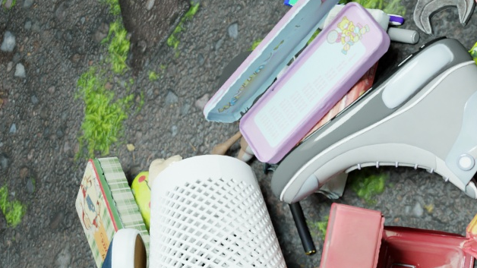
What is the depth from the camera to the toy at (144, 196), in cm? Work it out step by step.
Edge pixels: (179, 155), (145, 225)
Physical span across the line of sight ≈ 11.0 cm
Span in the image = √((179 - 145)² + (225 - 155)²) = 78 px
Focal length ≈ 700 px
Distance = focal length × physical span / span in the image = 700 × 11.0 / 78 = 98.7 cm
